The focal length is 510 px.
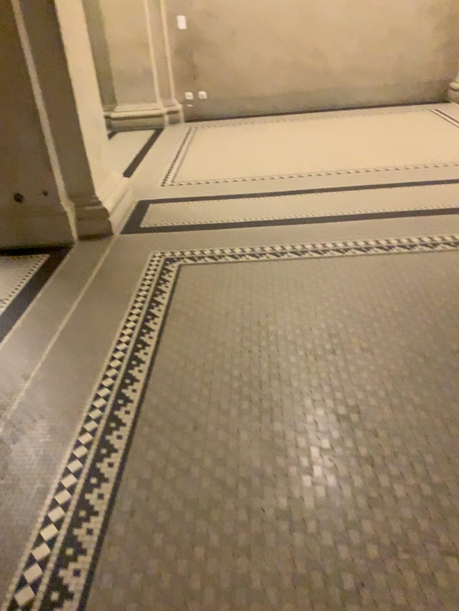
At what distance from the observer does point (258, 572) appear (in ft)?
4.33

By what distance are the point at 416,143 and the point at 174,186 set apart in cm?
236

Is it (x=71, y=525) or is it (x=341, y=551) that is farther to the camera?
(x=71, y=525)

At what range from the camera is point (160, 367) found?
2117 mm

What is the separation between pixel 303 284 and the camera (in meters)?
2.66

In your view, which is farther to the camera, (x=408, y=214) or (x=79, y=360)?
(x=408, y=214)

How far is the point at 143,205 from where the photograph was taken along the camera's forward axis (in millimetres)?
3936

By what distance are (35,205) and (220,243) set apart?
49.2 inches

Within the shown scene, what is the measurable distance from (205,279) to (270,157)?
2.38m

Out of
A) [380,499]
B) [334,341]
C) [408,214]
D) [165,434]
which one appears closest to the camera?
[380,499]

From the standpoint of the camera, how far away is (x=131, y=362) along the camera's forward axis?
7.09ft

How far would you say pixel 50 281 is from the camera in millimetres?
2893

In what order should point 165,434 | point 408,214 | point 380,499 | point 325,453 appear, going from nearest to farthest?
1. point 380,499
2. point 325,453
3. point 165,434
4. point 408,214

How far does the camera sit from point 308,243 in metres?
3.09

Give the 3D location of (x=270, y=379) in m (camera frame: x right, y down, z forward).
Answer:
(0.17, 0.32, 2.01)

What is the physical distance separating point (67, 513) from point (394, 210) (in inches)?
111

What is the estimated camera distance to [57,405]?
77.2 inches

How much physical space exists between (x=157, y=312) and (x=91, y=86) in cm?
192

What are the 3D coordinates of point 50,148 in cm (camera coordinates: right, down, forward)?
(-113, -96, 321)

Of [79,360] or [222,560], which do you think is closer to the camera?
[222,560]

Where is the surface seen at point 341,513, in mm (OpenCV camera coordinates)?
(327, 619, 1460)

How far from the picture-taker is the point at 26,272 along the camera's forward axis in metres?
3.03

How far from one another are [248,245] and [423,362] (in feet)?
4.63
